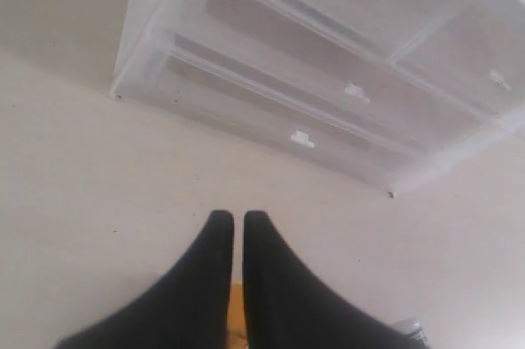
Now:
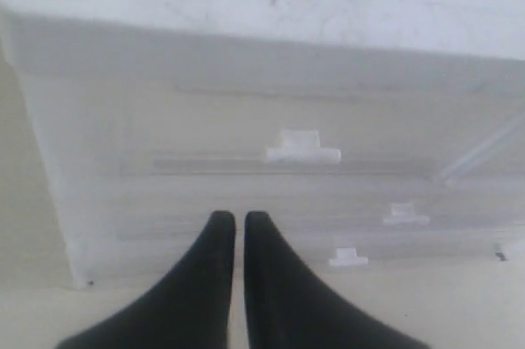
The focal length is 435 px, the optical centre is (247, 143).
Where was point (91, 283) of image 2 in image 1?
[119, 97]
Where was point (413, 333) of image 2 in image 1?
[329, 212]
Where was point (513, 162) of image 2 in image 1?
[429, 60]
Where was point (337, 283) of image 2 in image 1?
[286, 165]
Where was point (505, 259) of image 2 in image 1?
[393, 196]
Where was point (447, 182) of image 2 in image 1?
[391, 66]
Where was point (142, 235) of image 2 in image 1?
[195, 45]
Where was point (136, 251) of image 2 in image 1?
[177, 66]
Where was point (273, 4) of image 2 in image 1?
out of view
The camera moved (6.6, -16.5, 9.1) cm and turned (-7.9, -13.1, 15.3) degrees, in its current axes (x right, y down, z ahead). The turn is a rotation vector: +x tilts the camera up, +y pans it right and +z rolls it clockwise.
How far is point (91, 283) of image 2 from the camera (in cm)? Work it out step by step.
In image 1: (119, 97)
Lens distortion: small
With the camera's turn undone = (119, 97) rotated by (7.9, 13.1, -15.3) degrees = (204, 61)
Parallax in y = 61 − 283 = -222 px
Pixels from centre = 61 − 143 = -82 px
Depth = (focal length × move down − pixels from centre × move ahead) ÷ parallax = (435 × (-16.5) − (-82) × 9.1) ÷ (-222) = (-7177.5 − (-746.2)) ÷ (-222) = -6431.3 ÷ (-222) = 29.0 cm
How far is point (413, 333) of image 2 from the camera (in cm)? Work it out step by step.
In image 1: (329, 212)
Lens distortion: small
With the camera's turn undone = (329, 212) rotated by (7.9, 13.1, -15.3) degrees = (445, 115)
Parallax in y = 115 − 333 = -218 px
Pixels from centre = 115 − 143 = -28 px
Depth = (focal length × move down − pixels from centre × move ahead) ÷ parallax = (435 × (-16.5) − (-28) × 9.1) ÷ (-218) = (-7177.5 − (-254.8)) ÷ (-218) = -6922.7 ÷ (-218) = 31.8 cm
